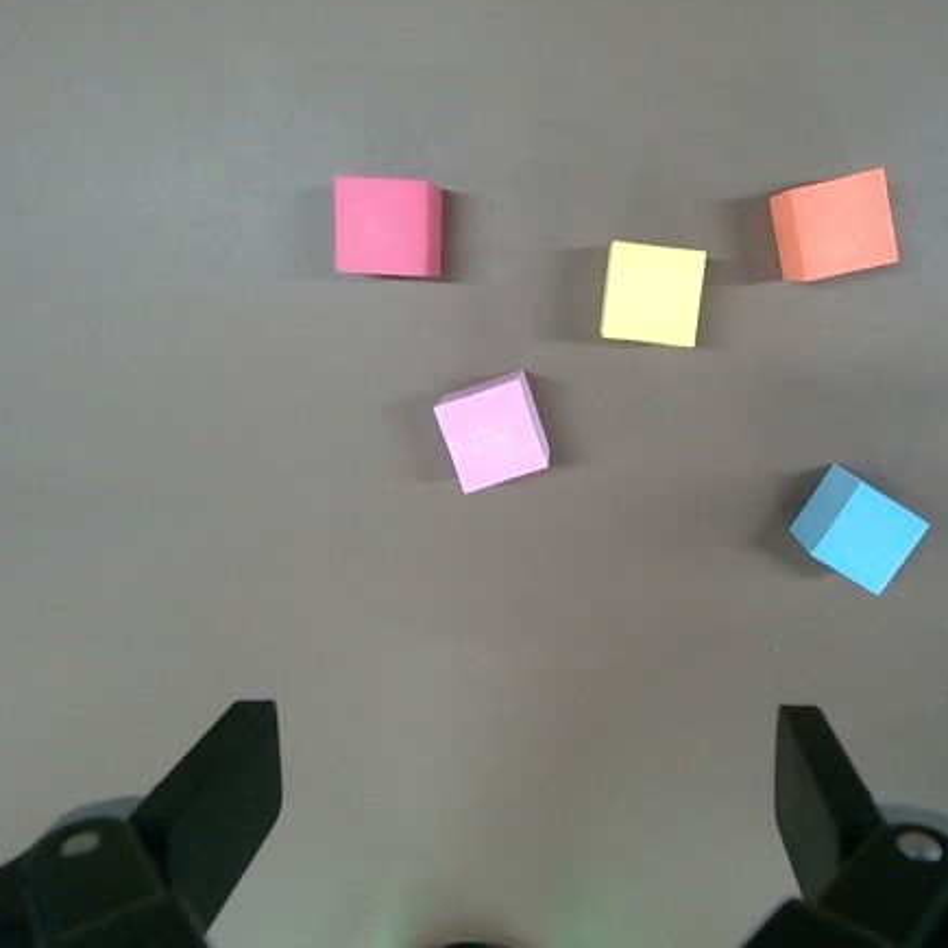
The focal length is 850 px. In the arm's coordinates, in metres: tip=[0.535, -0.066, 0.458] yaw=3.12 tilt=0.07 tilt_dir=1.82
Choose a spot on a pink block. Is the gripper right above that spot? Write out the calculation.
Pink block: at (489, 423)
Going straight down, the gripper lands at: (555, 423)
Offset right in the picture ≈ -0.043 m
Offset up in the picture ≈ 0.009 m
Picture right, in the arm's axes = (cos(yaw), sin(yaw)) = (cos(3.12), sin(3.12)) = (-1.000, 0.022)
Picture up, in the arm's axes = (-sin(yaw), cos(yaw)) = (-0.022, -1.000)
Move = offset right × picture right + offset up × picture up = -0.043 × (-1.000, 0.022) + 0.009 × (-0.022, -1.000) = (0.043, -0.010) m
Goal = tip + move = (0.535, -0.066) + (0.043, -0.010) = (0.578, -0.076) m
Length of the move = √(0.043² + (-0.010)²) = 0.044 m
Lined up (within 0.02 m)? 0.044 ≥ 0.02, so no
